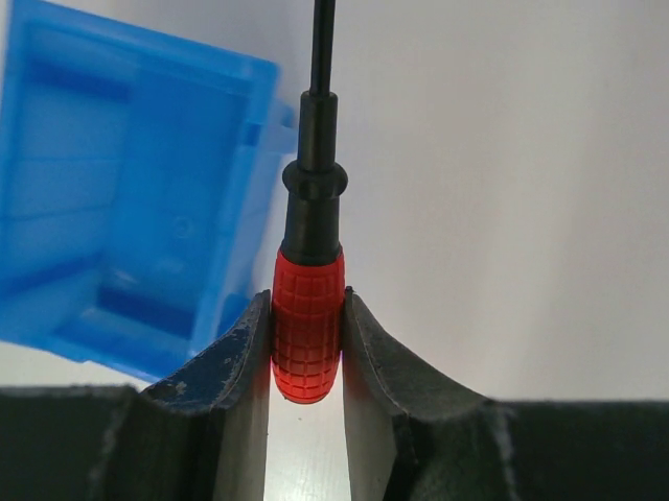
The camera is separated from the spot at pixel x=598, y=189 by 31.7 cm.
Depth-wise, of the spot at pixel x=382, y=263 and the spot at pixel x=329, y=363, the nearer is the spot at pixel x=329, y=363.
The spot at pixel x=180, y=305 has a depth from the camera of 37.0 cm.
